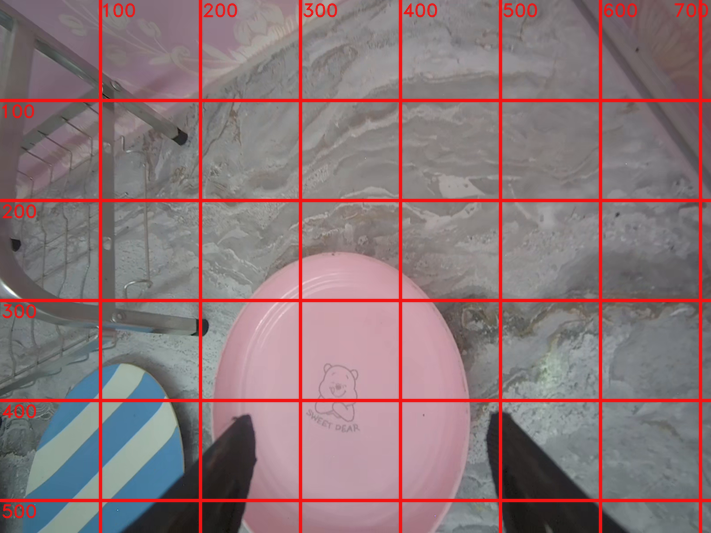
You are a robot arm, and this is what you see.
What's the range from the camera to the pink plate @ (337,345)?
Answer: 25.2 centimetres
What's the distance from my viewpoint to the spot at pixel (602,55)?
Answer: 22.5 centimetres
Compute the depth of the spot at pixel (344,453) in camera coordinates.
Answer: 23.2 centimetres
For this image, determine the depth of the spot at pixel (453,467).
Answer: 19.4 centimetres
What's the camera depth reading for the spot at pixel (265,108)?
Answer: 34.5 centimetres
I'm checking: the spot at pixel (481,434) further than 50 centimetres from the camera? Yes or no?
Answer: No
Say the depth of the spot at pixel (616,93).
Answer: 21.6 centimetres
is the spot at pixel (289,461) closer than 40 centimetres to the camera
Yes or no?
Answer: Yes
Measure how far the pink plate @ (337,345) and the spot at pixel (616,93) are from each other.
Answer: 28.5 centimetres
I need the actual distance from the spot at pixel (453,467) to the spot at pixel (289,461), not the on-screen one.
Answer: 13.0 centimetres
